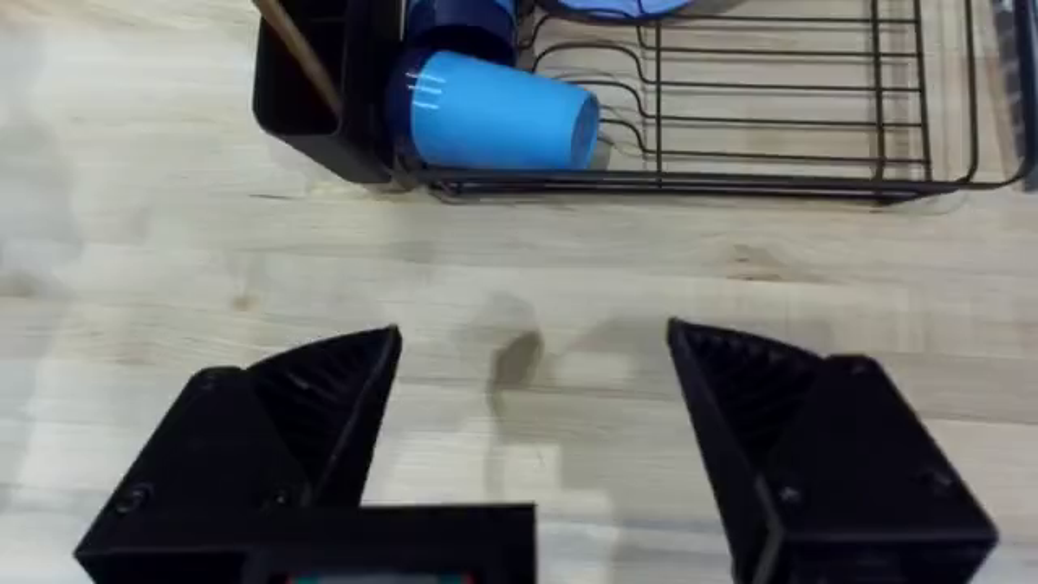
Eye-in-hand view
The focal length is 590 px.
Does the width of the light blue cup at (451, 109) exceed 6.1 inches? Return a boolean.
false
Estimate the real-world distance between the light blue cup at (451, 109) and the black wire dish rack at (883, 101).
12.9 inches
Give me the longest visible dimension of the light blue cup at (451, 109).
5.2 inches
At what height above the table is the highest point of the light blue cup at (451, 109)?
4.3 inches
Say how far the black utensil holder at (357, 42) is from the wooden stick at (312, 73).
1.5 inches
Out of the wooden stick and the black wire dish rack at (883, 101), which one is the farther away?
the black wire dish rack
